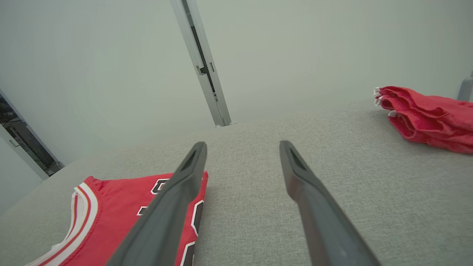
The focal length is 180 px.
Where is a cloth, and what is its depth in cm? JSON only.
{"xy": [431, 119], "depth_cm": 23.0}
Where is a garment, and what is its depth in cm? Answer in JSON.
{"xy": [111, 201], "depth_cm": 25.8}
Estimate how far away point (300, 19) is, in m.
0.606
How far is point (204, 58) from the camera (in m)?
0.702
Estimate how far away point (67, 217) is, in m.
0.317
